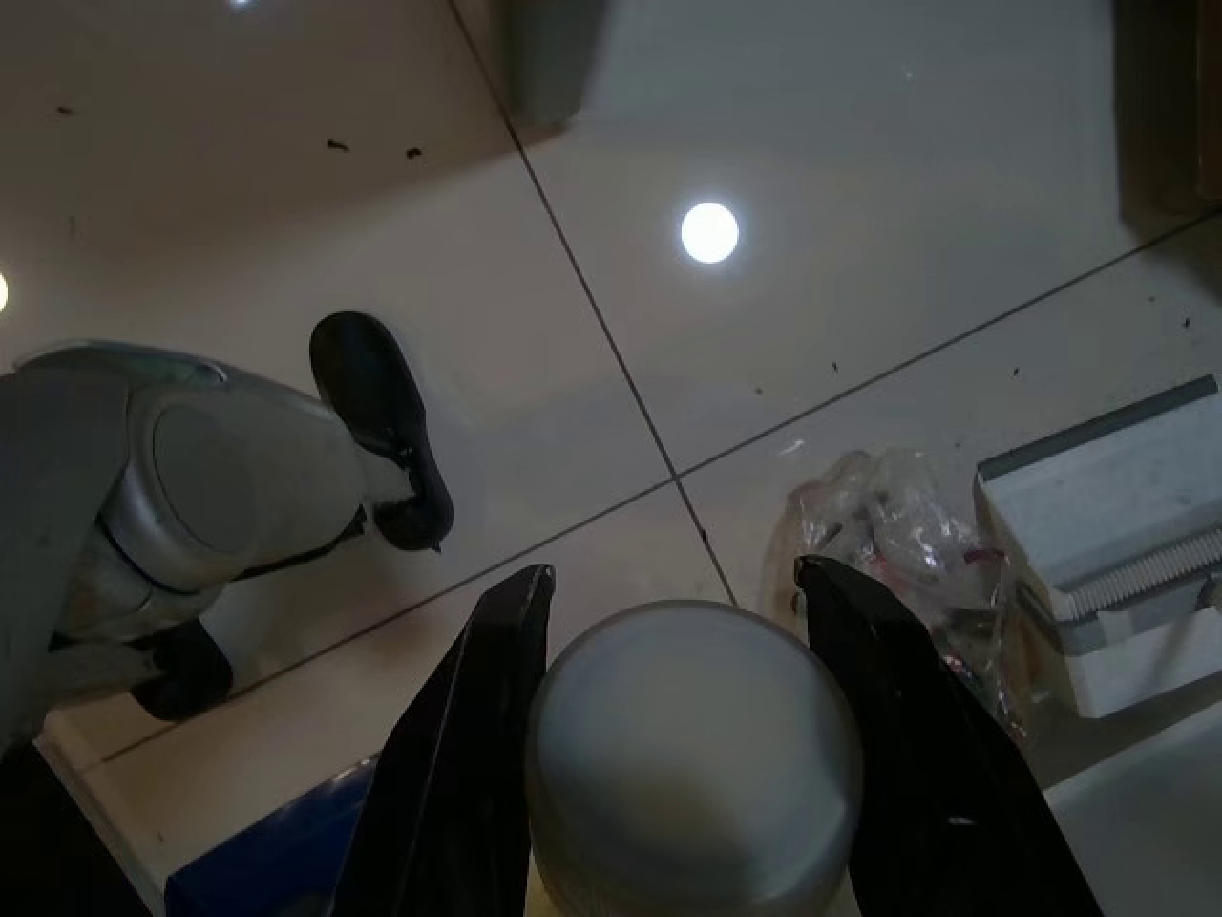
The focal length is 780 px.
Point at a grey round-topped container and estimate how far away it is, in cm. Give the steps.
Location: (694, 755)
Edge pixels: (527, 759), (858, 759)
Size in pixels = 858 - 527 = 331 px
Real size ≈ 3.4 cm
Distance = focal length * real size / size in pixels = 780 * 3.4 / 331 = 8.0 cm
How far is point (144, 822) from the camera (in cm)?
59.5
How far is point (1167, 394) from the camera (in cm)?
60.6
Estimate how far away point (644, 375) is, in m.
0.59
